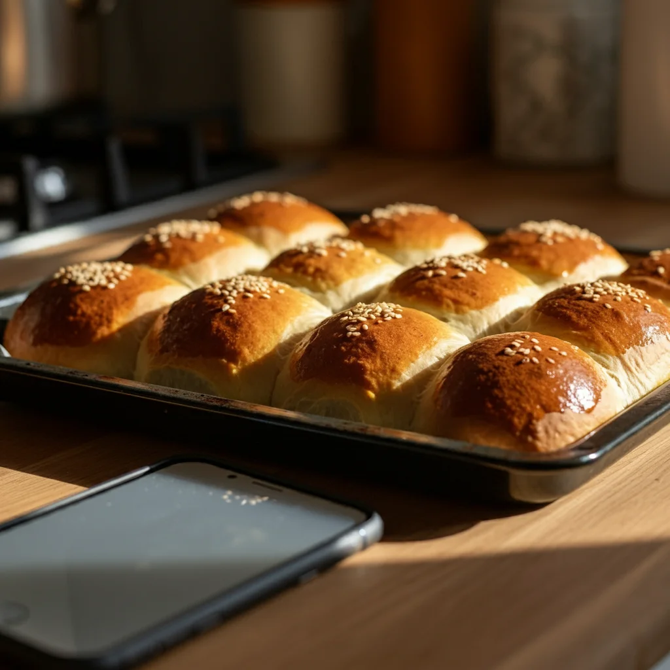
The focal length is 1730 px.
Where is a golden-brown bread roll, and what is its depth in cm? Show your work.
Location: (517, 394)
Edges: (421, 400), (617, 388)
Apparent span = √((617 - 421)² + (400 - 388)²) = 196 px
Real span ≈ 7.5 cm
Depth = focal length × real span / apparent span = 1730 × 7.5 / 196 = 66.2 cm
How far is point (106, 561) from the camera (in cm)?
59.3
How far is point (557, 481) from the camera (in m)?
0.621
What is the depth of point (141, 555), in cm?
59.6
